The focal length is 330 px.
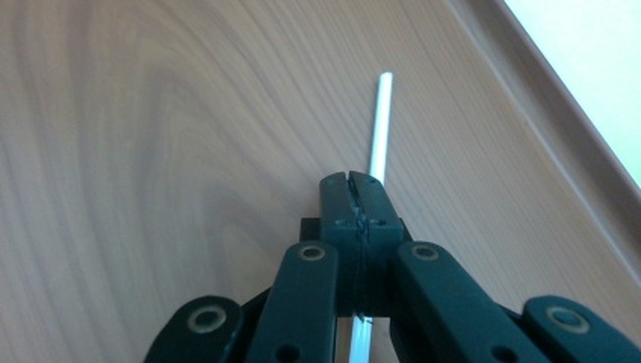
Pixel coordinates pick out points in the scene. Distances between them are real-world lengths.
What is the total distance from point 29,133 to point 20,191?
0.067 ft

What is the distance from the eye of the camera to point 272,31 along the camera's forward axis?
0.415ft

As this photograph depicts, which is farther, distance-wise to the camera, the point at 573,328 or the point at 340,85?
the point at 340,85

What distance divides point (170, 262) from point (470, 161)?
0.111 m

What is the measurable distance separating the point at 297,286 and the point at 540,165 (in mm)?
107

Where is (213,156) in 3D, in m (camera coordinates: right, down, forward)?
(-0.037, -0.009, 0.116)

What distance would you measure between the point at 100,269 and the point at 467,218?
12.6 centimetres

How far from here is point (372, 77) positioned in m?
0.124

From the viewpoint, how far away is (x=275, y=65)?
0.124m

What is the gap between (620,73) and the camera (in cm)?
13.2

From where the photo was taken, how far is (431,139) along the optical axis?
0.395 ft

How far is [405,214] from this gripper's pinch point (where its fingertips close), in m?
0.022

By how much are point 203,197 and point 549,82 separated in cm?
13.1

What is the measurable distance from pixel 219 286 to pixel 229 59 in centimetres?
8.2

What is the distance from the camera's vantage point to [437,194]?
0.383 ft

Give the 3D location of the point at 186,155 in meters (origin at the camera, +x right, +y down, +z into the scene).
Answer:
(-0.047, -0.009, 0.116)

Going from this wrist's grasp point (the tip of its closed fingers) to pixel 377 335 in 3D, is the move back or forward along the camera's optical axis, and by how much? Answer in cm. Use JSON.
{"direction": "back", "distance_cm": 2.3}

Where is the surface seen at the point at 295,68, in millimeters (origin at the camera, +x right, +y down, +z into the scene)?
(-9, -42, 124)

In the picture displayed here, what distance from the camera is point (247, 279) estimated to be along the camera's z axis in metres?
0.109

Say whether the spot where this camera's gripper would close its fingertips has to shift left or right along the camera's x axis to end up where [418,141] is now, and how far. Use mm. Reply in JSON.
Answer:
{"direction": "right", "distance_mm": 27}

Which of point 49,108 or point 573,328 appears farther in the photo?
point 49,108

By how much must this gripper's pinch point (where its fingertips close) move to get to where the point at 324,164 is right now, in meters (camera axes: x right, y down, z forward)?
(-0.007, -0.013, 0.005)

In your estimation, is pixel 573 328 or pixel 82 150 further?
pixel 82 150

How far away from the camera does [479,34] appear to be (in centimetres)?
12.9

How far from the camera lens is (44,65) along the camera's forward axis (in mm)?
120
